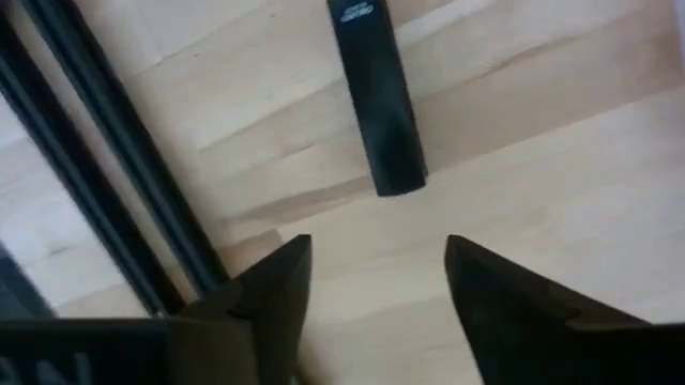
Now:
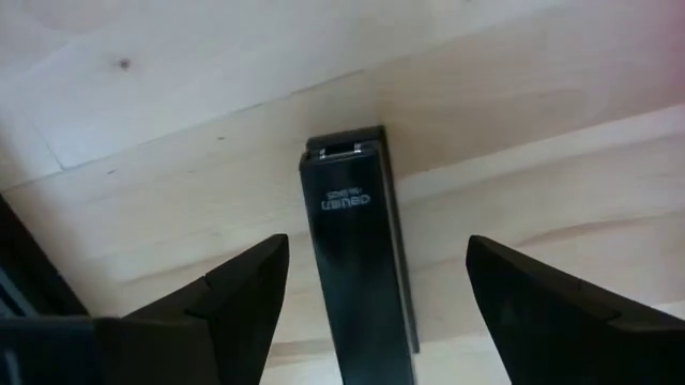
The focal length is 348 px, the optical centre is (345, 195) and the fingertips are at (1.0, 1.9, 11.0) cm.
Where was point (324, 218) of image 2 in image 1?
[346, 32]
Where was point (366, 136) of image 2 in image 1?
out of view
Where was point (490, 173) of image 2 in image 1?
[465, 13]
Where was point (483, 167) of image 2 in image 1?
[459, 8]
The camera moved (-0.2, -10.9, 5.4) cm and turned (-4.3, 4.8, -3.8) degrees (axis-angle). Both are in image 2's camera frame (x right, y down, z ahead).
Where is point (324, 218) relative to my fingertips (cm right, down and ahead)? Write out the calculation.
Match in image 1: (346, 32)
Lens distortion: small
With the camera's turn undone = (346, 32) rotated by (4.3, -4.8, 3.8) degrees = (328, -2)
Shift in y = -2 − 218 = -220 px
Pixels from centre = -2 − 195 = -197 px
Depth = (focal length × move down − pixels from centre × move ahead) / shift = (348 × (-10.9) − (-197) × 5.4) / (-220) = (-3793.2 − (-1063.8)) / (-220) = -2729.4 / (-220) = 12.4 cm
Right of the camera = (x − centre x) × depth / focal length = (324 − 345) × 12.4 / 348 = -0.7 cm
Down from the camera = (y − centre y) × depth / focal length = (218 − 195) × 12.4 / 348 = 0.8 cm
Offset = (right, down, depth) − fingertips = (-0.7, 0.8, 12.4) − (1.0, 1.9, 11.0) = (-1.7, -1.1, 1.4) cm
Would closing now pinch that exact spot? no
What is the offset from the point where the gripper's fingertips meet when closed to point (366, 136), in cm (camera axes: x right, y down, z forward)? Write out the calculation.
Match in image 1: out of view, so can't triangulate
Depth by eye ≈ 13.2 cm
Right of the camera = (x − centre x) × depth / focal length = (366 − 345) × 13.2 / 348 = 0.8 cm
Down from the camera = (y − centre y) × depth / focal length = (136 − 195) × 13.2 / 348 = -2.2 cm
Offset = (right, down, depth) − fingertips = (0.8, -2.2, 13.2) − (1.0, 1.9, 11.0) = (-0.2, -4.1, 2.2) cm
Would closing now pinch that exact spot? no
